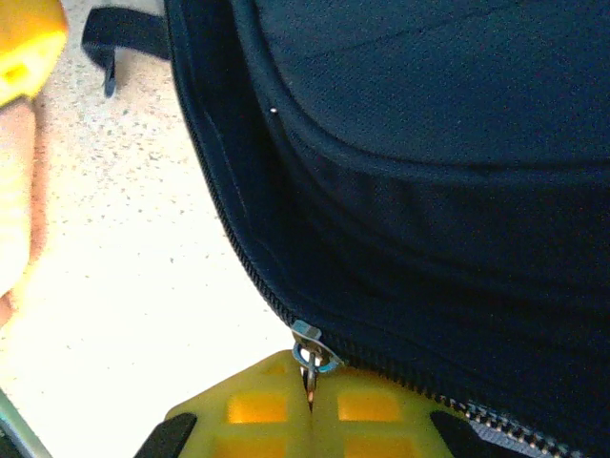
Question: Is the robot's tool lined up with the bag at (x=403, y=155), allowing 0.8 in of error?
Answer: no

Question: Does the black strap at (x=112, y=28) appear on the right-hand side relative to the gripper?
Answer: no

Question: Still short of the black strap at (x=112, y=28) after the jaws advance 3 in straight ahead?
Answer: yes

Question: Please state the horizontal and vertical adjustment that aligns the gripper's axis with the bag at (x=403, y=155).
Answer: right by 1.2 in; up by 1.6 in

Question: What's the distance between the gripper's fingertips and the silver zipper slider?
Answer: 0.5 in

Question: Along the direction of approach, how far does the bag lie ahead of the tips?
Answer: 2.1 in

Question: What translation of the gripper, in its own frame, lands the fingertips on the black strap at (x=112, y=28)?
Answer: left by 4.4 in; up by 3.3 in; forward by 6.7 in

